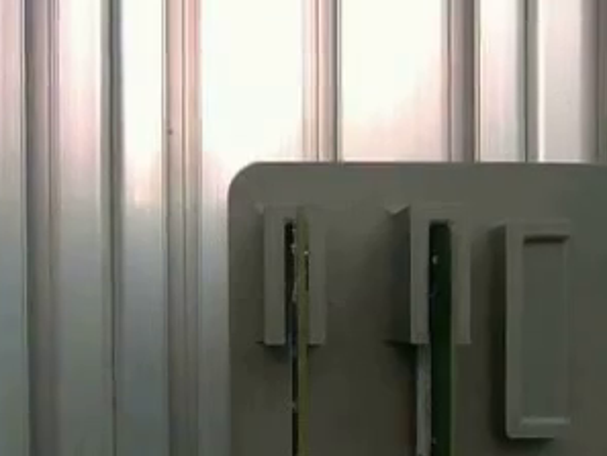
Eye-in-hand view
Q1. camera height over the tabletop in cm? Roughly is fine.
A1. 23

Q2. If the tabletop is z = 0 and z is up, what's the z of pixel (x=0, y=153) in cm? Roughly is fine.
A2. 0

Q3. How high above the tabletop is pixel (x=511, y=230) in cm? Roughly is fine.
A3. 2

